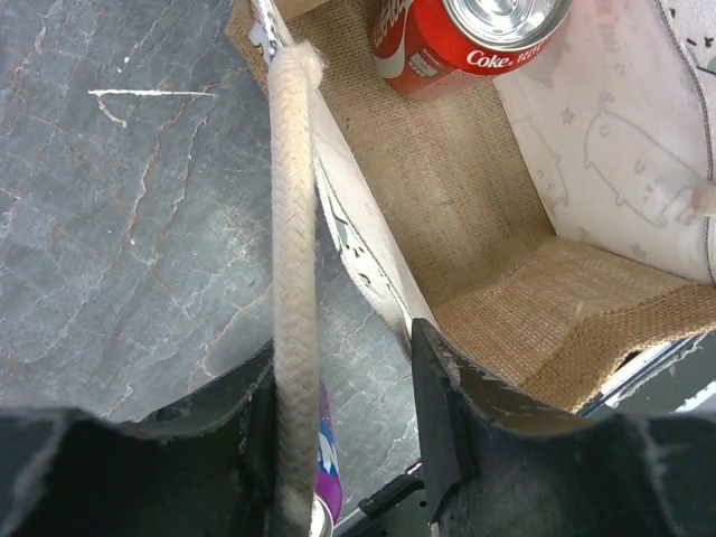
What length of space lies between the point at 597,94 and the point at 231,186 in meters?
0.205

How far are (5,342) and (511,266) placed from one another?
0.332 meters

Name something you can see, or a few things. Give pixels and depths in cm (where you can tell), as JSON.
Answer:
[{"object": "can", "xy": [470, 38], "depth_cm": 15.8}, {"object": "cream rope handle", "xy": [293, 224]}]

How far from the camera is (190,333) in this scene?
11.27 inches

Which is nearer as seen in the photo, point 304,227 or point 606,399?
point 304,227

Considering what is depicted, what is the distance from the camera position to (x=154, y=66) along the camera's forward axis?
24.4 cm

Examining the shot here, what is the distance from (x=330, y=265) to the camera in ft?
0.948

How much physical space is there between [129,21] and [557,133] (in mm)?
245

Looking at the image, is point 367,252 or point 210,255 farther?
point 210,255

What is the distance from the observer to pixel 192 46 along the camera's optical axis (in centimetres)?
24.4

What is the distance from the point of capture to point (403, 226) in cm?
28.7

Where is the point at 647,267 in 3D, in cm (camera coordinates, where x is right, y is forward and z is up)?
(14.2, 21.8, 0.0)

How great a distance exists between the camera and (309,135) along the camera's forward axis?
0.113 m

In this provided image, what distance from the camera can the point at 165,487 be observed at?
0.047m

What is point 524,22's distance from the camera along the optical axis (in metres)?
0.158

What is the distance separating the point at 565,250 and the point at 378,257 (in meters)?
0.181

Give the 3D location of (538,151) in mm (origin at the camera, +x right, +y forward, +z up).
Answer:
(107, 268, 72)

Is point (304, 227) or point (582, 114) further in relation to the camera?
point (582, 114)
